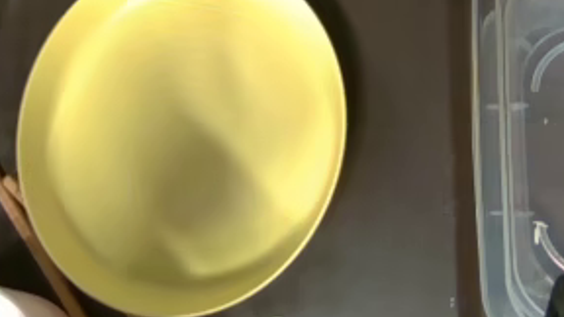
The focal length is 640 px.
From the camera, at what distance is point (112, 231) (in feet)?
1.116

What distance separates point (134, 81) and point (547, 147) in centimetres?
20.9

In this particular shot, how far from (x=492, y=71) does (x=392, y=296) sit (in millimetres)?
132

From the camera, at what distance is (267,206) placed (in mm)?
313

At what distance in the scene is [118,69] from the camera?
0.349 metres

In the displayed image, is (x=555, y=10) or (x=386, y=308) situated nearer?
(x=555, y=10)

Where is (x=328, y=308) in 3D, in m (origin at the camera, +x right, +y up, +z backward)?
(0.020, -0.068, -0.301)

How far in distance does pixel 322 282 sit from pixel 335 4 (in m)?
0.134

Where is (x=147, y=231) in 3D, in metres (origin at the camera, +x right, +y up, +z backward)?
(-0.070, -0.038, -0.334)

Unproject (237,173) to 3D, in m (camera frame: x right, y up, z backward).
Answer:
(-0.022, -0.007, -0.320)

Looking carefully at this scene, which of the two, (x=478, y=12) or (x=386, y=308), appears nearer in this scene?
(x=478, y=12)

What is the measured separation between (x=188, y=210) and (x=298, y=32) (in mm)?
106

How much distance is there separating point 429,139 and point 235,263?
4.29 inches

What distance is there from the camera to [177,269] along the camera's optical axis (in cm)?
32.6

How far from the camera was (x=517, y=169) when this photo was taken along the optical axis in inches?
10.61

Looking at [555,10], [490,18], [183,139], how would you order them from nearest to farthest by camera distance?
[490,18] < [555,10] < [183,139]

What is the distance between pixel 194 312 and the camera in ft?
1.006

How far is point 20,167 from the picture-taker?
343mm

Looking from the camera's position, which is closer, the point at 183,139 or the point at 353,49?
the point at 353,49

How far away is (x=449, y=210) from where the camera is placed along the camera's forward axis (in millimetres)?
286

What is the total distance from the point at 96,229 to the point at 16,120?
9.0 centimetres

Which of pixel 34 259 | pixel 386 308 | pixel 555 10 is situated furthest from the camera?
pixel 34 259

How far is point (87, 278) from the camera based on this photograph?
12.87 inches
